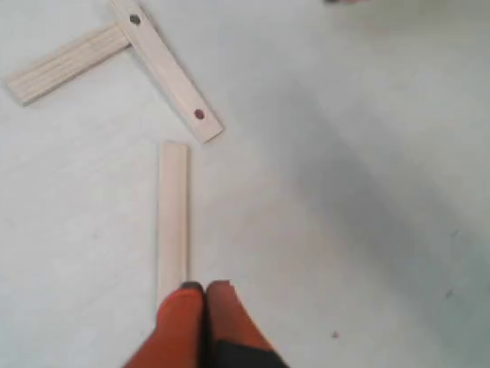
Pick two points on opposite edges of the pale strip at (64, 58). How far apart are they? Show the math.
Actual span: about 1.8 cm
Opposite edges: (59, 49), (75, 76)
Apparent span = sqrt((75 - 59)^2 + (76 - 49)^2) = 31 px
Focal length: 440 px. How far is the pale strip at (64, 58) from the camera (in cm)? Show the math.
Distance = focal length * actual span / apparent span = 440 * 1.8 / 31 = 25.5 cm
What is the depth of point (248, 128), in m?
0.304
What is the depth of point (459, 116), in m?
0.406
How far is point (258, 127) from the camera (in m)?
0.309
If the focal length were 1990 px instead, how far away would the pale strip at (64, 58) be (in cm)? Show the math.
Distance = focal length * actual span / apparent span = 1990 * 1.8 / 31 = 115.5 cm
